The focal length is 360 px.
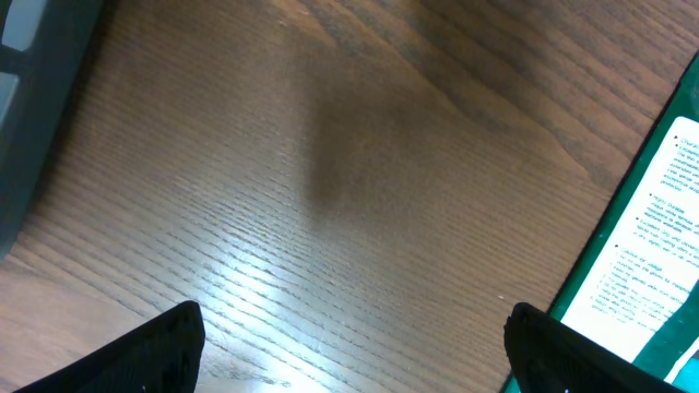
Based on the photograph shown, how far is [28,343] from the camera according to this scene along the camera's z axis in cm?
19.5

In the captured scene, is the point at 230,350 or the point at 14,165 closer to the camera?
the point at 14,165

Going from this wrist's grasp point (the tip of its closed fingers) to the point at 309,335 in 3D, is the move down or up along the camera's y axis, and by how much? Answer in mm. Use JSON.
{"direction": "down", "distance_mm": 45}

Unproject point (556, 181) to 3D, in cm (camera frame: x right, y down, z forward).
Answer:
(11.6, -0.9, 20.1)

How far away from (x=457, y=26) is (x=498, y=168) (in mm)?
81

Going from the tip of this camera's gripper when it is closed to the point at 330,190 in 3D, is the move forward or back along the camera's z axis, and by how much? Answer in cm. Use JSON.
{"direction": "forward", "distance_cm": 10.0}

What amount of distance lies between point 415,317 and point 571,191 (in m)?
0.115

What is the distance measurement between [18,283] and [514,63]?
29.8 centimetres

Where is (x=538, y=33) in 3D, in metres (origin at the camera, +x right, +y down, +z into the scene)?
(0.103, -0.090, 0.193)

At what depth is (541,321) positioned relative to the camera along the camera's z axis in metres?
0.080

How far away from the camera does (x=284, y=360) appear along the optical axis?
0.665 ft

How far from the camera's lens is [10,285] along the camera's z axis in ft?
0.629

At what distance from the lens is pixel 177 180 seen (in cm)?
19.1

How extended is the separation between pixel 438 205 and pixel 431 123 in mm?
45

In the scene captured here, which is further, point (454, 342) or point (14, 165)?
point (454, 342)

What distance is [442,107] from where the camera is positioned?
0.194 metres

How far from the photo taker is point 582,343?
7.0 cm

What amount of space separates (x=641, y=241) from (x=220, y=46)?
0.253 m

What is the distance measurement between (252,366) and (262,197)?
0.321ft

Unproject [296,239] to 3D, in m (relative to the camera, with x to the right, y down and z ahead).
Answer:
(-0.031, 0.023, 0.197)

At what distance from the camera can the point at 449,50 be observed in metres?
0.192

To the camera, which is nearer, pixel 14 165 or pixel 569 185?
pixel 14 165

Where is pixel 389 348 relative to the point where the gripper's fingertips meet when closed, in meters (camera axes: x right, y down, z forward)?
(0.022, 0.054, 0.110)

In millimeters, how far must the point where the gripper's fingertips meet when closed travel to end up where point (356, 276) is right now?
106

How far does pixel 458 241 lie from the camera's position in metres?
0.201
